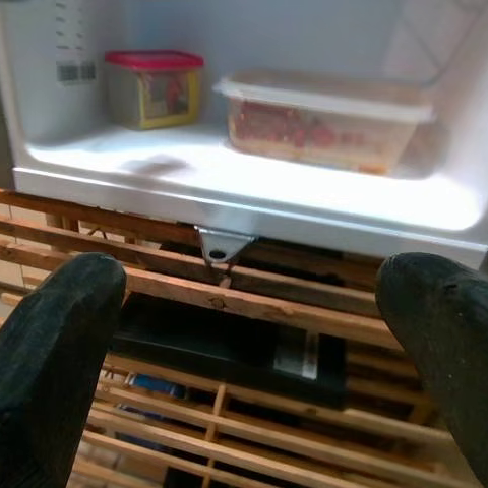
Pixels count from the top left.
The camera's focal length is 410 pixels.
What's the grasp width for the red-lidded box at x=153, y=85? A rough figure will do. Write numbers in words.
ninety-nine millimetres
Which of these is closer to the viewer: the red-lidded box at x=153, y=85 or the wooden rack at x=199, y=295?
the wooden rack
